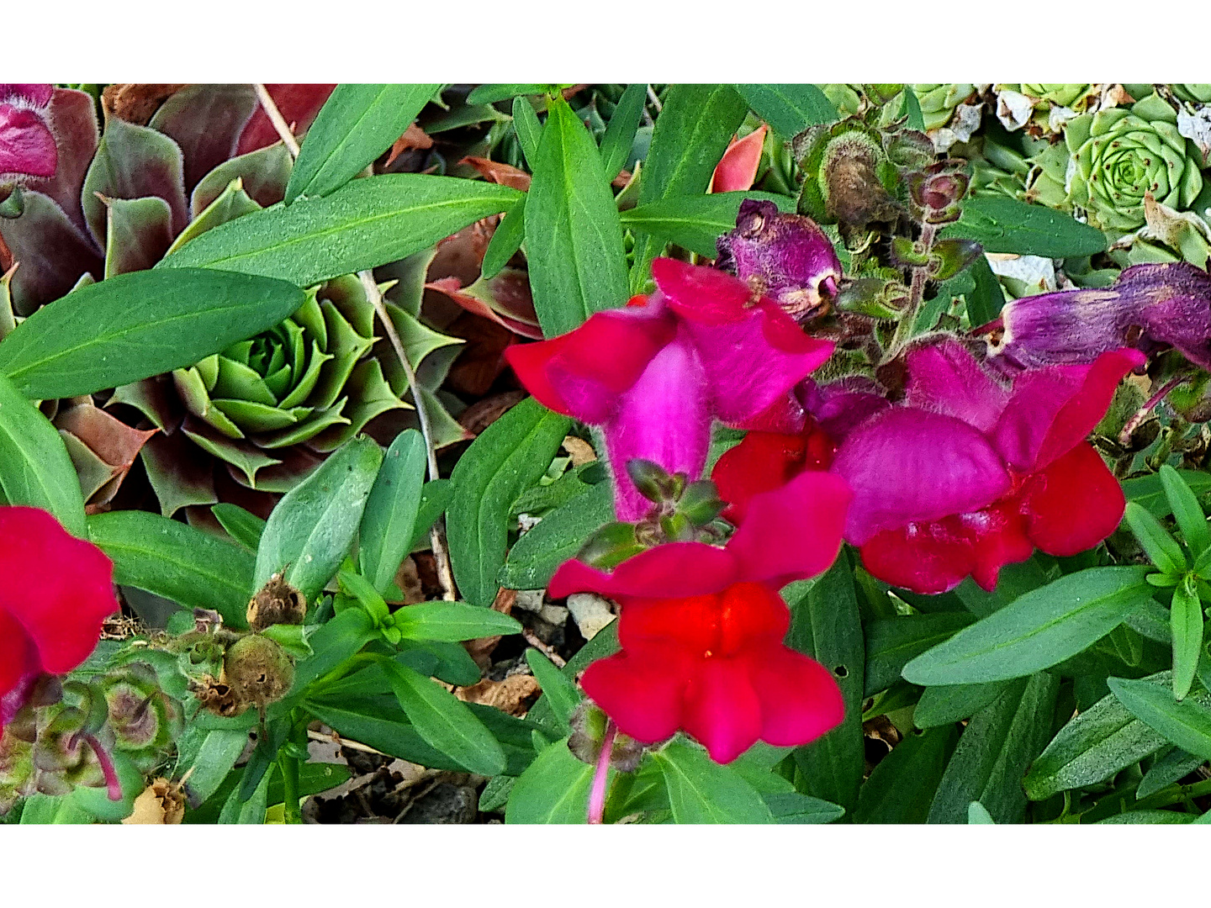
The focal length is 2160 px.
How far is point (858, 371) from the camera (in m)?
0.25
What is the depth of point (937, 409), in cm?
24.3
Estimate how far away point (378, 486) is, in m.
0.28
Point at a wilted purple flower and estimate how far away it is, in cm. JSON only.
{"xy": [1122, 319], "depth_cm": 25.2}
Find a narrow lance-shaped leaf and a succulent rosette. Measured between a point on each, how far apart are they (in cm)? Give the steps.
Narrow lance-shaped leaf: at (346, 227), depth: about 28.6 cm
Succulent rosette: at (1129, 166), depth: about 39.1 cm
Difference in the image plane: about 13.6 cm
Depth difference = 39.1 - 28.6 = 10.5 cm
Distance = sqrt(difference in the image plane^2 + depth difference^2) = sqrt(13.6^2 + 10.5^2) = 17.2 cm
